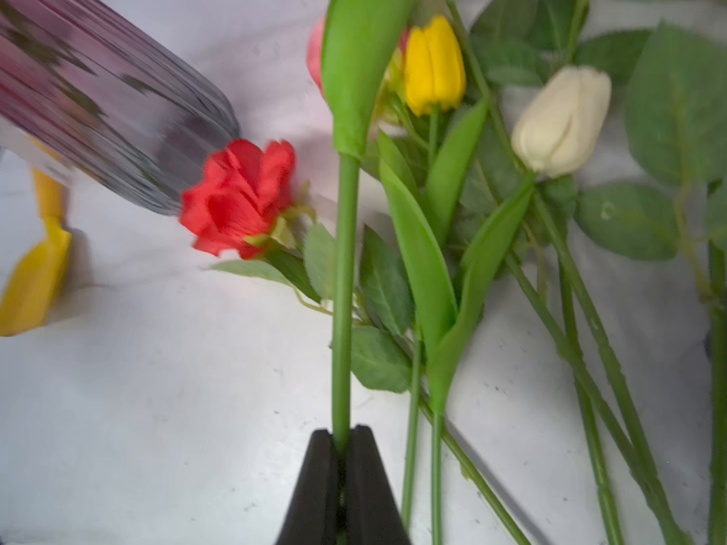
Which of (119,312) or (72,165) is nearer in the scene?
(72,165)

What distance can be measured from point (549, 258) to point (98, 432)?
33.1 cm

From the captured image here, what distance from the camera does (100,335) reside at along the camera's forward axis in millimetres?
263

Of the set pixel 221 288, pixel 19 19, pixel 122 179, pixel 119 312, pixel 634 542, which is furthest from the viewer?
pixel 119 312

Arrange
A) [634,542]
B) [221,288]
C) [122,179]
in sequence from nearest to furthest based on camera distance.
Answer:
[634,542]
[122,179]
[221,288]

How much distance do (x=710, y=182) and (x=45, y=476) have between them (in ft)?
1.453

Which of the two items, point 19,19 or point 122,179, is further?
point 122,179

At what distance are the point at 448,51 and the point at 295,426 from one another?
0.220 metres

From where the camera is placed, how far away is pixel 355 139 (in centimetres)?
7.5

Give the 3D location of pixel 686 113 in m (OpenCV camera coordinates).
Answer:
(0.128, -0.060, 0.141)

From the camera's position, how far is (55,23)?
0.136m

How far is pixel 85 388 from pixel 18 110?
8.07 inches

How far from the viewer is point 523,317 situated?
18.8cm

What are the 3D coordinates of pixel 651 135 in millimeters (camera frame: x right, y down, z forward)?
(124, -55, 152)

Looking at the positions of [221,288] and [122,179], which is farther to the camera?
[221,288]

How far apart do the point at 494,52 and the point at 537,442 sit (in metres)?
0.201

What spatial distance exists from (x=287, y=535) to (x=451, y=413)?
144 millimetres

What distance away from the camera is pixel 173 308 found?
0.816ft

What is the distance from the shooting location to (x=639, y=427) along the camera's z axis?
0.151 meters

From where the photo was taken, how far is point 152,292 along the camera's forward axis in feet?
0.842

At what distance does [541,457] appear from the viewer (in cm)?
17.6

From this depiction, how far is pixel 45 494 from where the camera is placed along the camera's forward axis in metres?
0.251

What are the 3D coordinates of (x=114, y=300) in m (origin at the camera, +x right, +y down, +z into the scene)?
(-0.207, 0.021, 0.266)
